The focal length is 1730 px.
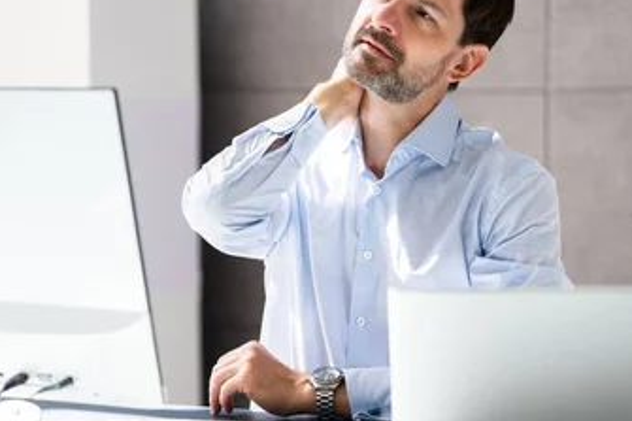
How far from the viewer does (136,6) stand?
4.93m

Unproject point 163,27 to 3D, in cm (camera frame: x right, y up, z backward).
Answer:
(-45, 53, -503)

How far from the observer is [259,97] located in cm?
534

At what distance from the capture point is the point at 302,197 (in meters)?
3.04

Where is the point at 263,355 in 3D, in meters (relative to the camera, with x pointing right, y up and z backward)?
(-0.08, -0.22, -2.65)

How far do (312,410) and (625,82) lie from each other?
2613 millimetres

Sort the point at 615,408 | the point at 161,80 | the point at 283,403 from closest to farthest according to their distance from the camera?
the point at 615,408
the point at 283,403
the point at 161,80

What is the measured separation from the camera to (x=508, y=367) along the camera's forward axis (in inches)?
78.7

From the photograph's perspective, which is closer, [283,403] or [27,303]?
[27,303]

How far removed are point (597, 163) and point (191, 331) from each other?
51.0 inches

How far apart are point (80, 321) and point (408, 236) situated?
0.86m

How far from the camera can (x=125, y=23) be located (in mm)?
4902

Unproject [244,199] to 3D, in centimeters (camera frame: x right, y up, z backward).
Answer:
(-12, 2, -295)

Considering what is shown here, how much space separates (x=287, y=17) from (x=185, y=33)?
0.36 m

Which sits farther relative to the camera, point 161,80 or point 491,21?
point 161,80

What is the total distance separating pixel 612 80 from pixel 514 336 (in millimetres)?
3134

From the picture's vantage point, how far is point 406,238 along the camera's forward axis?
294 centimetres

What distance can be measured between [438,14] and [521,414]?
3.67ft

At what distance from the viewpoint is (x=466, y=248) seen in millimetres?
2942

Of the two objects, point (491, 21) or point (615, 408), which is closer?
point (615, 408)

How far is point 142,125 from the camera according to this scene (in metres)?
4.97

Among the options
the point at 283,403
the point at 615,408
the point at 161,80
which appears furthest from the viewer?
the point at 161,80

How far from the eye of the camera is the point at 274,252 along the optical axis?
3.07 m
